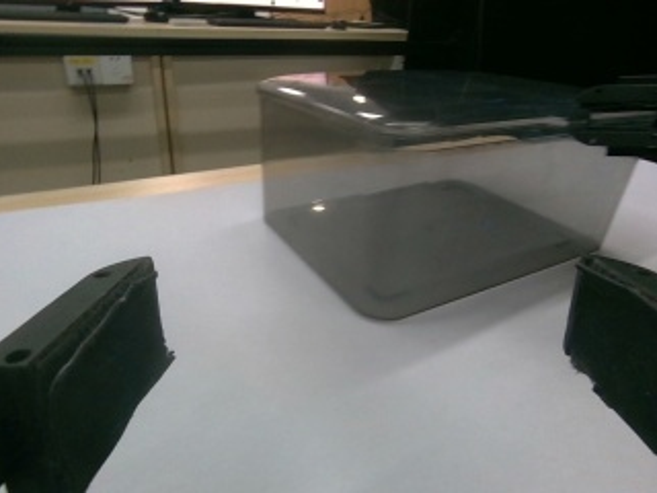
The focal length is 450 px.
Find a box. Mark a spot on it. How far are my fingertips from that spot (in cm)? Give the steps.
Where the fingertips would meet: pixel (356, 276), depth ~ 11.4 cm
Box: pixel (438, 194), depth ~ 22.0 cm
Ahead = object depth - fingertip depth = 22.0 - 11.4 = 10.6 cm
Right of the fingertips ~ 4.9 cm
Down from the fingertips ~ -3.4 cm
Total distance = sqrt(ahead**2 + right**2 + down**2) = sqrt(10.6**2 + 4.9**2 + (-3.4)**2) = 12.2 cm
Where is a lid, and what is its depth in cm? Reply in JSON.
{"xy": [415, 107], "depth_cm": 24.9}
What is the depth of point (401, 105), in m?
0.25
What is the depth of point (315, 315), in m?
0.25
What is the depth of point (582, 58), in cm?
124.6
